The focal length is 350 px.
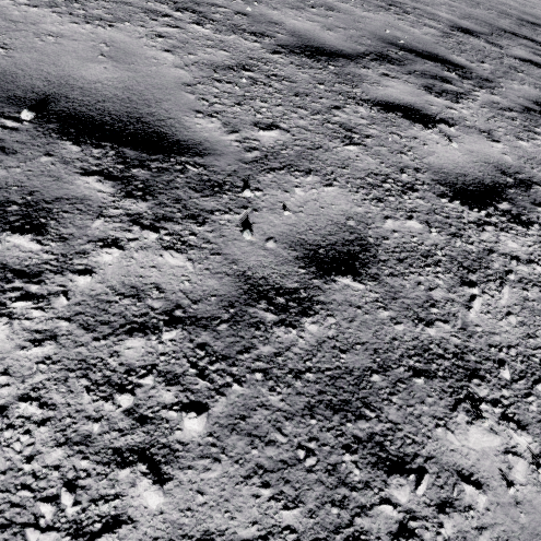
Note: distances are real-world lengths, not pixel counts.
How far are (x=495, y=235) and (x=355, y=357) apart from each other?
136cm

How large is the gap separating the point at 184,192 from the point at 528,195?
2401 mm

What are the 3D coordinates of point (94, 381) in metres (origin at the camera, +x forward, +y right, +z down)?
(1.07, -0.53, 0.34)

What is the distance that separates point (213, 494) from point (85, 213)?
3.79 feet

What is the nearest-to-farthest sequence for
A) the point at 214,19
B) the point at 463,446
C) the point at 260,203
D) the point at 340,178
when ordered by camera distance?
the point at 463,446 < the point at 260,203 < the point at 340,178 < the point at 214,19

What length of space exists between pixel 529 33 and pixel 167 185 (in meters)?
8.96

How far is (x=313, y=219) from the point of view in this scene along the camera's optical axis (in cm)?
178

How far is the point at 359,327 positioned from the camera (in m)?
1.42

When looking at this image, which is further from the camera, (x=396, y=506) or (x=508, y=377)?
(x=508, y=377)

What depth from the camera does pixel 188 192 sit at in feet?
5.51

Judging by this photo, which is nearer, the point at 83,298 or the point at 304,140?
the point at 83,298

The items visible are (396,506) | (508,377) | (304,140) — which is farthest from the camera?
(304,140)

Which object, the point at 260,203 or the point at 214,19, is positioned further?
the point at 214,19

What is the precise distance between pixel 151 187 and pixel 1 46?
1.59 metres

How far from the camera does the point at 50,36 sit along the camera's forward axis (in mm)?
2336

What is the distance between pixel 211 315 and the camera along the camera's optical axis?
130 cm

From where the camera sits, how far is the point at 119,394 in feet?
3.49

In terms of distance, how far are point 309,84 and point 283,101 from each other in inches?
18.5

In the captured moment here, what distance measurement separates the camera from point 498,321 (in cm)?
163

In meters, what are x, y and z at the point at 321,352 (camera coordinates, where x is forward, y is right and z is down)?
(1.31, 0.19, 0.30)

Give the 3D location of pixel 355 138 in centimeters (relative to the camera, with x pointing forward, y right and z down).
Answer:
(243, 60, -94)

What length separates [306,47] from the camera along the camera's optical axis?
3.38 metres

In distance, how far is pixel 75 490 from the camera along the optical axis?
911mm
